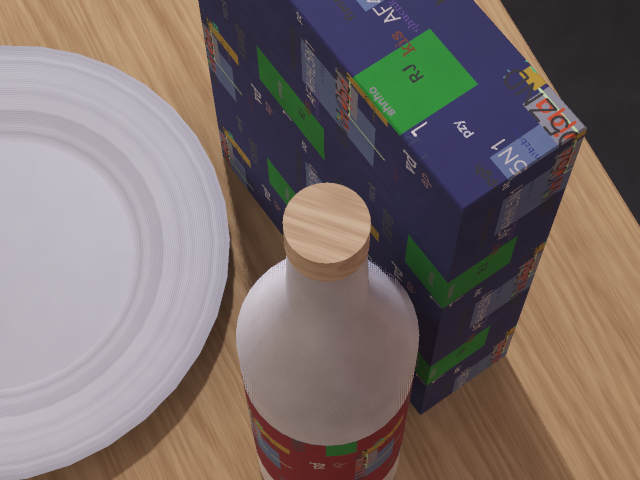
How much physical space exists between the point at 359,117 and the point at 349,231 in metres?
0.091

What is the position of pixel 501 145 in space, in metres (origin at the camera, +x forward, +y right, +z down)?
(0.530, 0.067, -0.035)

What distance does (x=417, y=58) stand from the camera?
54.4cm

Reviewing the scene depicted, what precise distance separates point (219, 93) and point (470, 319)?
18.6cm

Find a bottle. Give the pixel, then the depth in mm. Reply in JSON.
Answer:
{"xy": [327, 348], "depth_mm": 544}

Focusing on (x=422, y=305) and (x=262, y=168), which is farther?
(x=262, y=168)

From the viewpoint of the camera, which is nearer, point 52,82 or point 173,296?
point 173,296

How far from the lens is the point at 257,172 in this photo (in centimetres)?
77.3

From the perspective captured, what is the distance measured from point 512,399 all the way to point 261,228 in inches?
6.73

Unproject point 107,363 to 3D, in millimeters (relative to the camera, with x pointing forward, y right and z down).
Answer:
(772, -115, 67)

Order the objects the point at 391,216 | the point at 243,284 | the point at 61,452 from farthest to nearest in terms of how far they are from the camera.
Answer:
1. the point at 243,284
2. the point at 61,452
3. the point at 391,216

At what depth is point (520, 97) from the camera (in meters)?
0.537

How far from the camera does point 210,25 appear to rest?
2.234 feet

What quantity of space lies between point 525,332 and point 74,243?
0.258 metres

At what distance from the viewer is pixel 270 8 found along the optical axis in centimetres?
58.2

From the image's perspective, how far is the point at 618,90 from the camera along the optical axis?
5.676 ft

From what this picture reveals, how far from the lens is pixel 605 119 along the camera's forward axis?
1.715 metres

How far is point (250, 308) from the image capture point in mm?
580
